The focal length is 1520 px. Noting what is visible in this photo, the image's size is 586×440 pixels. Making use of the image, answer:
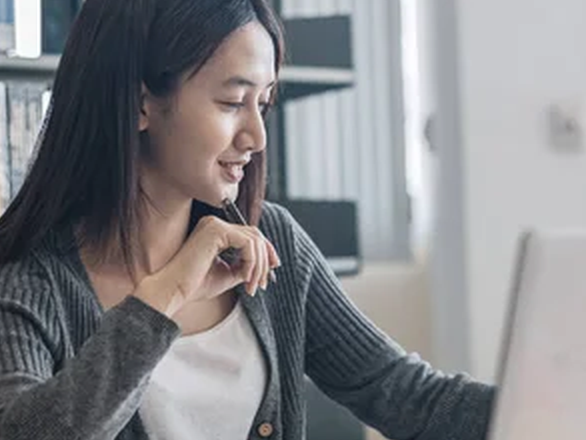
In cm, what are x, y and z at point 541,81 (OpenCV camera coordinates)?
(51, -29, 313)

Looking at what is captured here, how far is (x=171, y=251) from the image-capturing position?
159 centimetres

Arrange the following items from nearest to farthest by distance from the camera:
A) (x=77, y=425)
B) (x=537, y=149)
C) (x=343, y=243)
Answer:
(x=77, y=425), (x=343, y=243), (x=537, y=149)

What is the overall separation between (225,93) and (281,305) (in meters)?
0.24

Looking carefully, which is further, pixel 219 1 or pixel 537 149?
pixel 537 149

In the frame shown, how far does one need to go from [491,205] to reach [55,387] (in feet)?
6.38

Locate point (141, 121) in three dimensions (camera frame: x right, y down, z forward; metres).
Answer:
(-0.15, -0.10, 1.53)

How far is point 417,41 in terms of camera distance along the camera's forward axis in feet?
10.9

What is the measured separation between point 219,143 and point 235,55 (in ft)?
0.30

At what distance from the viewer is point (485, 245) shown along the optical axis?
10.1 ft

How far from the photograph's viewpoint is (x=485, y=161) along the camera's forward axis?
3.07 meters

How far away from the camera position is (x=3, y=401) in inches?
49.6

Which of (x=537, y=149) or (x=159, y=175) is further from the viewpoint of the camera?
(x=537, y=149)

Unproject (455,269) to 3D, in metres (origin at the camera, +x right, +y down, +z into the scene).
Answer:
(0.33, 0.10, 3.11)

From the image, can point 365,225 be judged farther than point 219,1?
Yes

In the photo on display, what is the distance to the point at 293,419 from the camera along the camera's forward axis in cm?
158

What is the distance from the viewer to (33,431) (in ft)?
3.99

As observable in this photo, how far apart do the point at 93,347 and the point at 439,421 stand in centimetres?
40

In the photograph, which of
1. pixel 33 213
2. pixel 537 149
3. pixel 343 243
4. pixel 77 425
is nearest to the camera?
pixel 77 425

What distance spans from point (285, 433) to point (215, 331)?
13 cm

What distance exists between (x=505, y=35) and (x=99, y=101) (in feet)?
5.68

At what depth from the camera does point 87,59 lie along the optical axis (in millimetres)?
1513

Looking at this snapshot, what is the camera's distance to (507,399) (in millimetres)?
726
